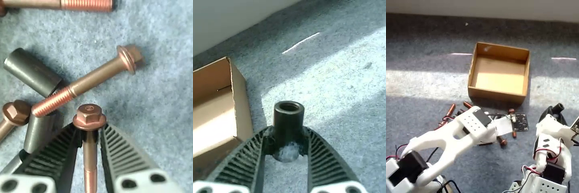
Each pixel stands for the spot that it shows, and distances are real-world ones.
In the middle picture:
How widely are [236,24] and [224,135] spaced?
0.276 m

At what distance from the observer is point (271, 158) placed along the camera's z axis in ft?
0.719

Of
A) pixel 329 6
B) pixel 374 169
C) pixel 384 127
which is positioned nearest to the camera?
pixel 374 169

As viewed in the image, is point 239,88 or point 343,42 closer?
point 239,88

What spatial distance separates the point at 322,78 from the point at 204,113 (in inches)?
7.76

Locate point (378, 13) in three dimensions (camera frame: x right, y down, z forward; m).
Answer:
(0.160, -0.148, 0.321)

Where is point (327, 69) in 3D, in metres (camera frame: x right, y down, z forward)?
(0.058, -0.041, 0.278)

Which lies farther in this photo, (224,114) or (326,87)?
(224,114)

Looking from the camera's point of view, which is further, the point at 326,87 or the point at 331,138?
the point at 326,87

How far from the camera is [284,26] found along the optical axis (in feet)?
1.287

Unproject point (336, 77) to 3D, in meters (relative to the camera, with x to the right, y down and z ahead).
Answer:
(0.069, -0.027, 0.263)

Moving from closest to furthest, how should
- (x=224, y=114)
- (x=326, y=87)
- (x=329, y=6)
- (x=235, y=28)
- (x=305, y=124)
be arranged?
(x=305, y=124) < (x=326, y=87) < (x=224, y=114) < (x=329, y=6) < (x=235, y=28)

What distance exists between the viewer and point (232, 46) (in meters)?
0.411

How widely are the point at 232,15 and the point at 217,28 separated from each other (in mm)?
45

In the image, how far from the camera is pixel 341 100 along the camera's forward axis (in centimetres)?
23.8

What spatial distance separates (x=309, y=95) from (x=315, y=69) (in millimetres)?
50

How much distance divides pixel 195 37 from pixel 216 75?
0.171 m

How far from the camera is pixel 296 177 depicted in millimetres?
197

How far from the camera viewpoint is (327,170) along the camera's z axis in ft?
0.281

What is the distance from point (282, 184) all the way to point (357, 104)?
0.427 feet

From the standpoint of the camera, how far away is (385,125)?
0.200 m

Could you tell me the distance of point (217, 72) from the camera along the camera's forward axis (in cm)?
29.8

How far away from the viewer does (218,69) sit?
295 millimetres
